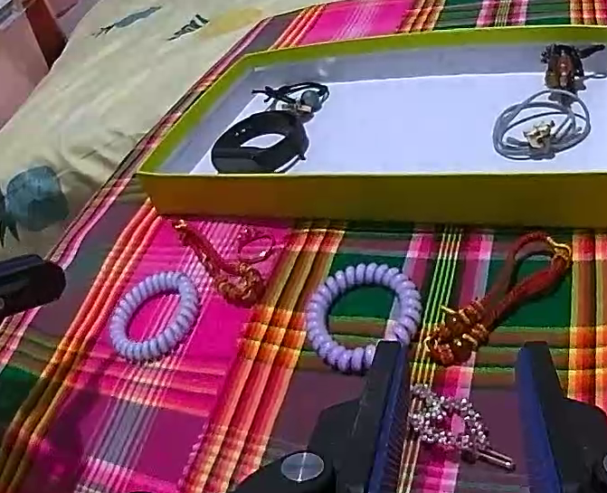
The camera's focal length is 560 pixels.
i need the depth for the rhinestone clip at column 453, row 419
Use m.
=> 0.192 metres
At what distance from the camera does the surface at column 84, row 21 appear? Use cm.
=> 125.3 centimetres
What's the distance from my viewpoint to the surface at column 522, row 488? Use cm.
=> 16.4 centimetres
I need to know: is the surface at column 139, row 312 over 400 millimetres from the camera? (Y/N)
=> N
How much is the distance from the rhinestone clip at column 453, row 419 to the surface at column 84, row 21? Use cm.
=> 137.7 centimetres
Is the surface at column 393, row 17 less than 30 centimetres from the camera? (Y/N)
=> N
